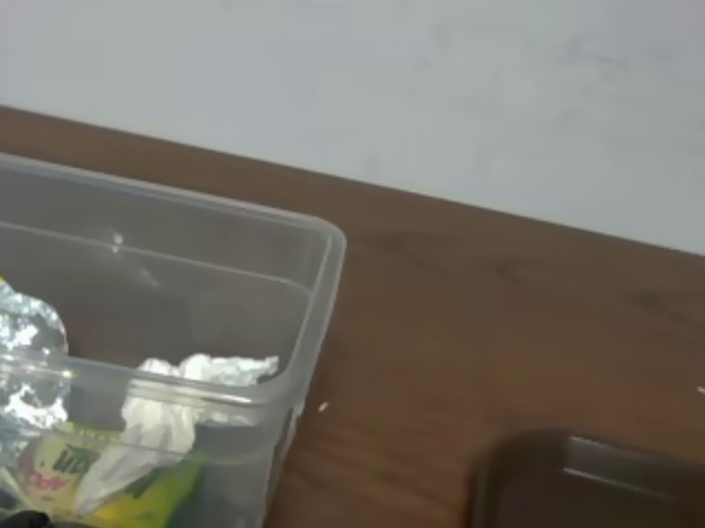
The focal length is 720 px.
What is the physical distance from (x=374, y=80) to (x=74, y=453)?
1.347 ft

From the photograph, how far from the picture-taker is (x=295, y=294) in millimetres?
346

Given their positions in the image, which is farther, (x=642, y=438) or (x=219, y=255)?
(x=642, y=438)

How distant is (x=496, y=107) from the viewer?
587mm

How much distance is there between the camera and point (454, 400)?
391 mm

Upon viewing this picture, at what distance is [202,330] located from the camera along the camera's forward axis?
0.370 metres

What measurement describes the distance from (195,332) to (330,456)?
0.095 metres

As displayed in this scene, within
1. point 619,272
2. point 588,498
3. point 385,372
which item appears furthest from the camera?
point 619,272

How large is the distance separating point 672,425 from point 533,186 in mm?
268

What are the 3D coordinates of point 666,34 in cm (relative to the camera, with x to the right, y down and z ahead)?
(24.0, -17.5, 54.1)

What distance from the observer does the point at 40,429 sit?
0.259 m

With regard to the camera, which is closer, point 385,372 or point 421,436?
point 421,436

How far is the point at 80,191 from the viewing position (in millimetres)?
339

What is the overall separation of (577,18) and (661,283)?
21.4cm

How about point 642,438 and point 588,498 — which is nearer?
point 588,498

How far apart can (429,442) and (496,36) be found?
0.344 meters

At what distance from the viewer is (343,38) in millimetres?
581

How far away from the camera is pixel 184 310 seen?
1.198ft

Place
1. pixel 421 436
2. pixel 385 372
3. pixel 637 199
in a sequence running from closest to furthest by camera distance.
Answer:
1. pixel 421 436
2. pixel 385 372
3. pixel 637 199

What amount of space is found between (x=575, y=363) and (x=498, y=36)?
27.0 centimetres

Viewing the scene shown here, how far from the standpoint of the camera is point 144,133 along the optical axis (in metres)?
0.647

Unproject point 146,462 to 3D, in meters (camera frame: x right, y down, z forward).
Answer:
(-0.074, 0.072, 0.261)

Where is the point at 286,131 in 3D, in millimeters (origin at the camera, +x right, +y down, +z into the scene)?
(-56, -113, 624)
